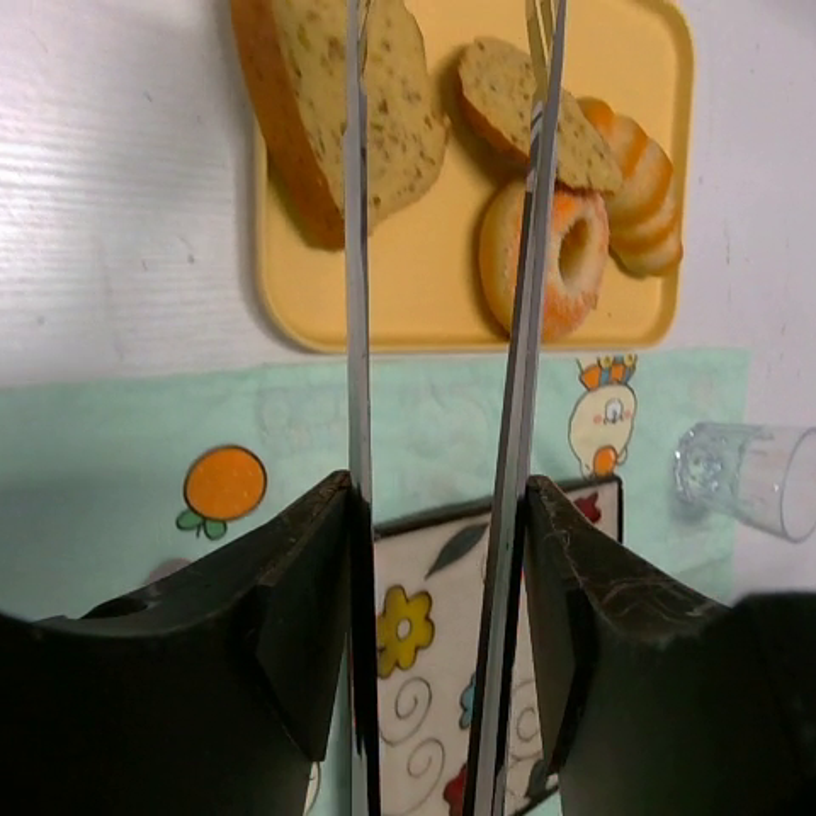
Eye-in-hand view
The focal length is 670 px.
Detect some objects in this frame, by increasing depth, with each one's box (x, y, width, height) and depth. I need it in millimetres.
1. bread slice: [231, 0, 216, 248]; 241 mm
2. bread slice: [459, 37, 163, 157]; 321 mm
3. yellow tray: [255, 0, 439, 352]; 340 mm
4. bagel: [478, 180, 131, 162]; 369 mm
5. bread loaf: [580, 99, 103, 176]; 398 mm

